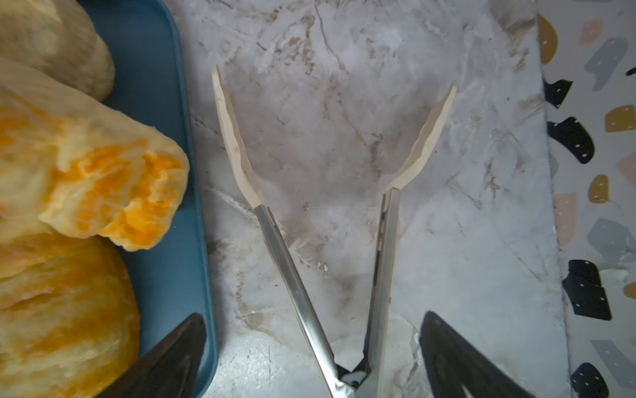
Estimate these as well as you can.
Seen from the wrist camera, the blue tray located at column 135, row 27 sits off the gripper axis vertically, at 11.6 cm up.
Looking through the camera, the blue tray is about 15.4 cm away.
Relative to the end effector, the blue tray falls on the left.
